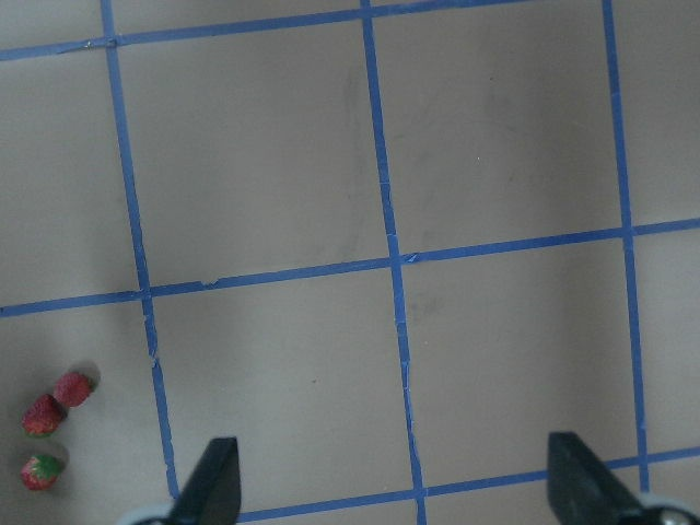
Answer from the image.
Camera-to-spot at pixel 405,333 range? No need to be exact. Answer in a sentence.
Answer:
In camera coordinates, the spot at pixel 405,333 has a depth of 0.50 m.
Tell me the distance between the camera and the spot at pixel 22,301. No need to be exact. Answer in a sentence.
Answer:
In camera coordinates, the spot at pixel 22,301 has a depth of 0.48 m.
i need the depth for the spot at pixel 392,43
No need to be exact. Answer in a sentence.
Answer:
Seen from the camera, the spot at pixel 392,43 lies at a depth of 0.48 m.
